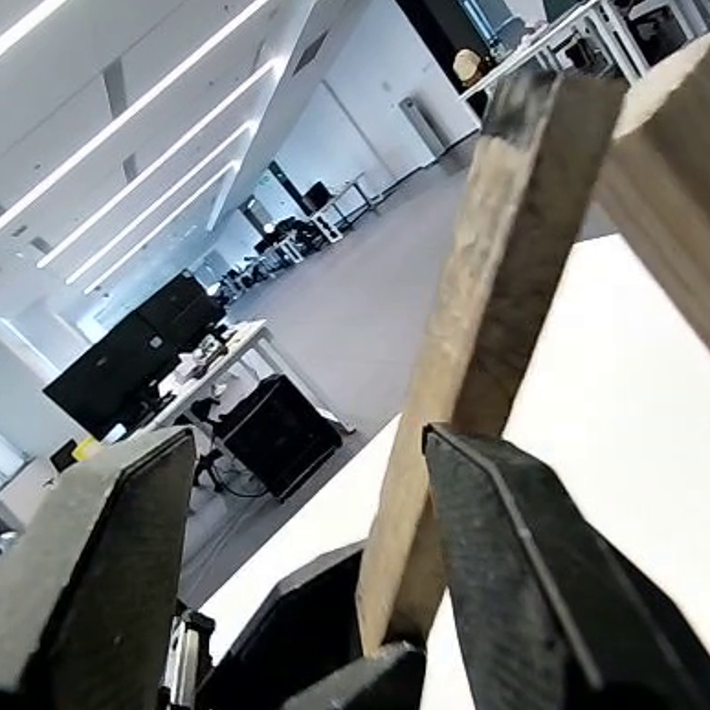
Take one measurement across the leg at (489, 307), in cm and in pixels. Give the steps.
Real size: about 10.4 cm
Endpoints: (382, 643), (565, 74)
Size in pixels = sqrt((565 - 382)^2 + (643 - 74)^2) = 598 px
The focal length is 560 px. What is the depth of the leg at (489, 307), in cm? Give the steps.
Distance from the camera = focal length * real size / size in pixels = 560 * 10.4 / 598 = 9.7 cm
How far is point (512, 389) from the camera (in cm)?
9.7
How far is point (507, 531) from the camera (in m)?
0.067
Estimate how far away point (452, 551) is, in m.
0.088
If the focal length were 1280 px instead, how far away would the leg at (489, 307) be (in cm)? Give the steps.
Distance from the camera = focal length * real size / size in pixels = 1280 * 10.4 / 598 = 22.3 cm
